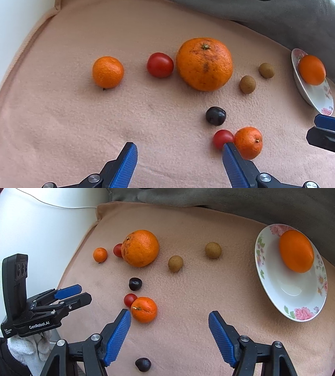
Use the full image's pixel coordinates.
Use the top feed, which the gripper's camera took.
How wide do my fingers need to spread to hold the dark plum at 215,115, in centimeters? Around 2.5 centimeters
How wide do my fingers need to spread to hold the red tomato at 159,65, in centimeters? Around 3.3 centimeters
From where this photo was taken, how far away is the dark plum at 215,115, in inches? Around 7.5 inches
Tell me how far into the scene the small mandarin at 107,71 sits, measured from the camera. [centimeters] Around 16.0 centimeters
